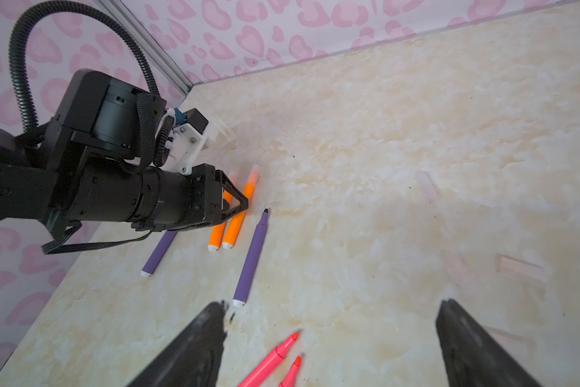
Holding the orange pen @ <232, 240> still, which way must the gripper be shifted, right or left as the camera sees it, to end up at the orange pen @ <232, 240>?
Left.

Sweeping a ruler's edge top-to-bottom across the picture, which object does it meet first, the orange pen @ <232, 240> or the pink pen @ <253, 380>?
The orange pen.

